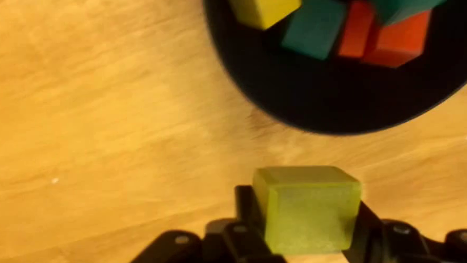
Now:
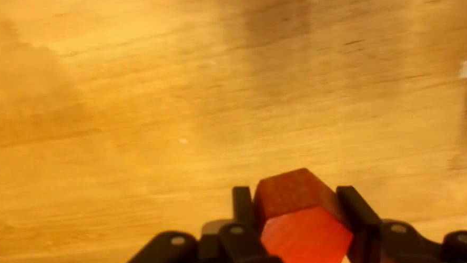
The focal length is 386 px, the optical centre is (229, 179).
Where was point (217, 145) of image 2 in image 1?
[4, 126]
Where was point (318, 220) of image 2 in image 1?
moved
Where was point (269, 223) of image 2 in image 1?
moved
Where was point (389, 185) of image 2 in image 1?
[204, 156]
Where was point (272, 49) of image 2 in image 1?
[8, 6]
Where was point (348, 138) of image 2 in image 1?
[133, 103]
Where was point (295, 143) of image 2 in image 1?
[82, 115]
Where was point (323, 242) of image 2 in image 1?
moved
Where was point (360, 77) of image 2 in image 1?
[109, 27]
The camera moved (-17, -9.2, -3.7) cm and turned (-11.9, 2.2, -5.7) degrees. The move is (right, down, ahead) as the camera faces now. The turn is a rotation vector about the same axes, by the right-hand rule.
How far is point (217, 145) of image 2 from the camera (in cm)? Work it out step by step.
Same point in image 1: (4, 126)
Lens distortion: small
Without the rotation = (4, 126) rotated by (11.9, -2.2, 5.7) degrees = (-19, 13)
Parallax in x = -19 - 217 = -236 px
Pixels from centre = -19 - 229 = -248 px
Depth = (focal length · move right - pixels from centre · move ahead) / parallax = (386 · (-17) - (-248) · (-3.7)) / (-236) = (-6562 - 917.6) / (-236) = -7479.6 / (-236) = 31.7 cm
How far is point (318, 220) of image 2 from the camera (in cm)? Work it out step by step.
Same point in image 1: it moved, so can't triangulate
Depth by eye ≈ 14.0 cm
